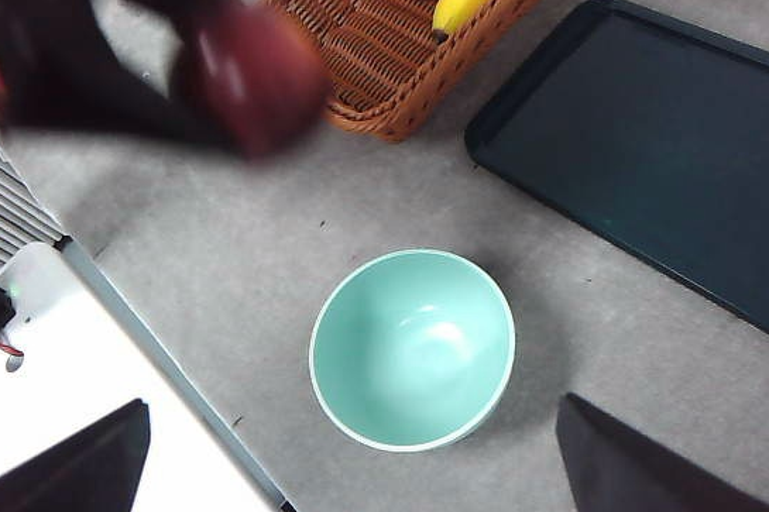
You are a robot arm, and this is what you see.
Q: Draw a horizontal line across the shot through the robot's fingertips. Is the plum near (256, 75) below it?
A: No.
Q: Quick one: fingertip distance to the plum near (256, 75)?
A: The distance separating the plum near (256, 75) from the fingertips is 15.6 centimeters.
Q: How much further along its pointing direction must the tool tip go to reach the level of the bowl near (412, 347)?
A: Moving straight along its axis, the tool tip reaches the level of the bowl near (412, 347) after 25.7 centimeters.
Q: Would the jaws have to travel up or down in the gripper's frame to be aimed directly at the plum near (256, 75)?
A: To aim directly at the plum near (256, 75), the end effector must shift, in its own frame, up.
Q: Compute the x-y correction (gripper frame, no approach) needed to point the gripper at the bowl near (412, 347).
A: To line the gripper up with the bowl near (412, 347) in its own frame, it should move 3.7 centimeters to the right and 12.6 centimeters down.
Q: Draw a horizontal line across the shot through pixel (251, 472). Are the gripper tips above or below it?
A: In the shot, the gripper tips are above pixel (251, 472).
